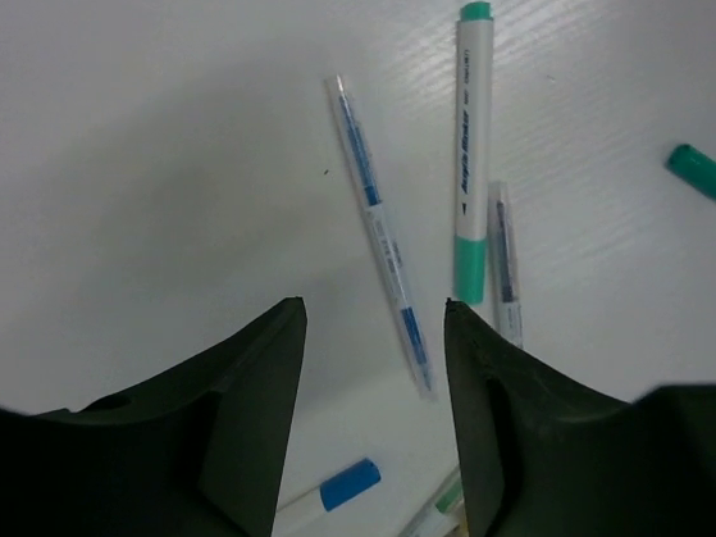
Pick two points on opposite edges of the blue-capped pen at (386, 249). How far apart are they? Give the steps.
Real size ≈ 15.3 cm
Edge pixels: (333, 77), (432, 397)
Size in pixels = sqrt((432 - 333)^2 + (397 - 77)^2) = 335 px
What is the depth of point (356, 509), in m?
0.261
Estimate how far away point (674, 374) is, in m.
0.249
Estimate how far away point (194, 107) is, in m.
0.198
